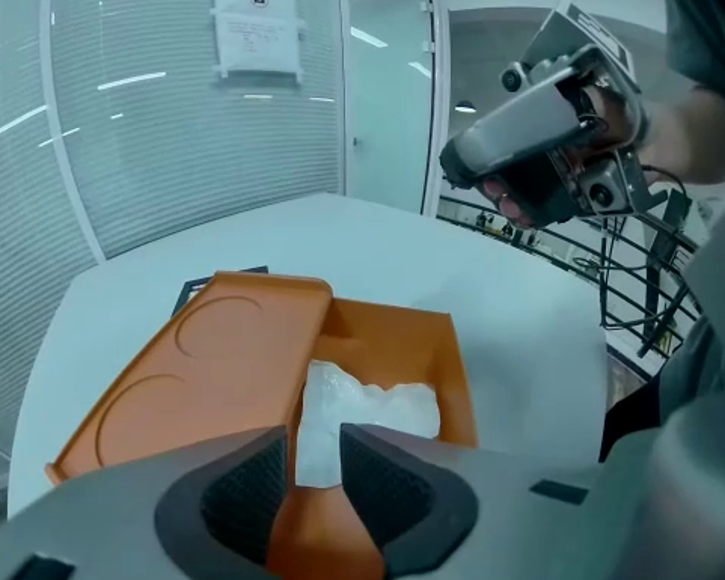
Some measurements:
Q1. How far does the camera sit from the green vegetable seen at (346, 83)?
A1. This image doesn't seem to have a green vegetable in it.

